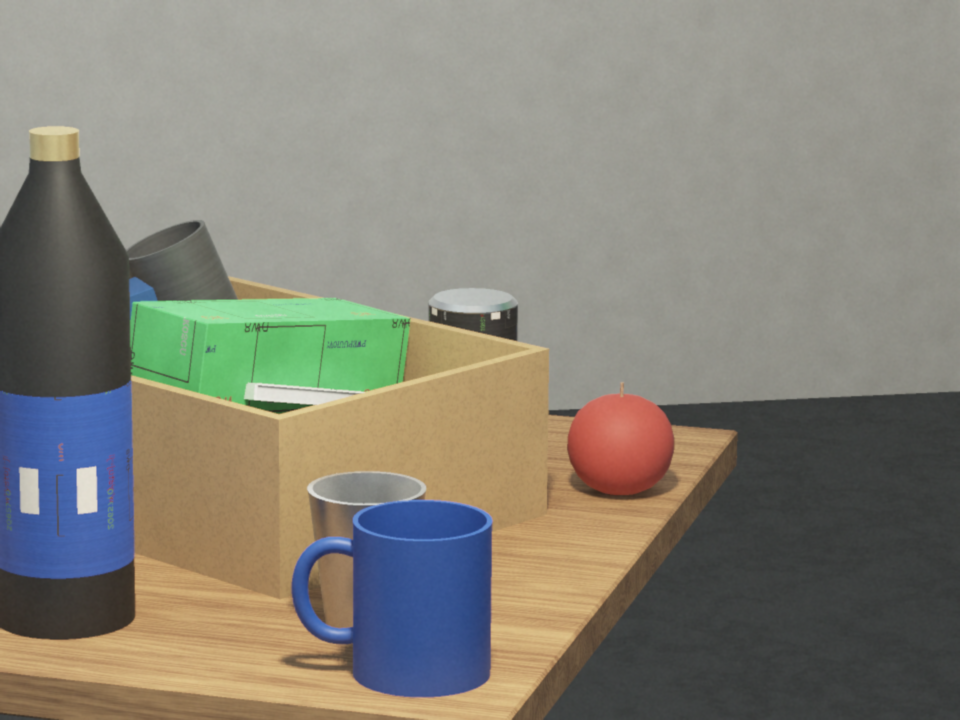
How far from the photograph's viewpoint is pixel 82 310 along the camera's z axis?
191.1 centimetres

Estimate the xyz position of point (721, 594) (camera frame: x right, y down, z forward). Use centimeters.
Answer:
(30.9, 30.0, 405.0)

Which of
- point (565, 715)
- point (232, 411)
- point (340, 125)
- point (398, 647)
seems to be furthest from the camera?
point (340, 125)

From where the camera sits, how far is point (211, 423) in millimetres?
2052

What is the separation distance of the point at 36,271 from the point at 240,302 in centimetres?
33.4

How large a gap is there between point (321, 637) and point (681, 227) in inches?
119.87

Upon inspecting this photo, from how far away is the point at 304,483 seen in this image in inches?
80.12

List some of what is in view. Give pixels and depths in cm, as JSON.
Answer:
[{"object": "box", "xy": [267, 346], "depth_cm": 215.2}]

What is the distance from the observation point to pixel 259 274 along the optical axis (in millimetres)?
4770

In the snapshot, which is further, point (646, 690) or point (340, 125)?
point (340, 125)

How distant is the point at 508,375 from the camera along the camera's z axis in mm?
2167

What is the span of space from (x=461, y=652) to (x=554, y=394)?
3053mm

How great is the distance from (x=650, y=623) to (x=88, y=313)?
2.103 meters

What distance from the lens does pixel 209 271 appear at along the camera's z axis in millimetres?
2290

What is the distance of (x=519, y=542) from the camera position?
216.0 centimetres

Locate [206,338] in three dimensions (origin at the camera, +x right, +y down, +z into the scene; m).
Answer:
(-0.182, -0.014, 2.109)

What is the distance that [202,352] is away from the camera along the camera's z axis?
2111 millimetres

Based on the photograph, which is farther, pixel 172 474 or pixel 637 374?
pixel 637 374
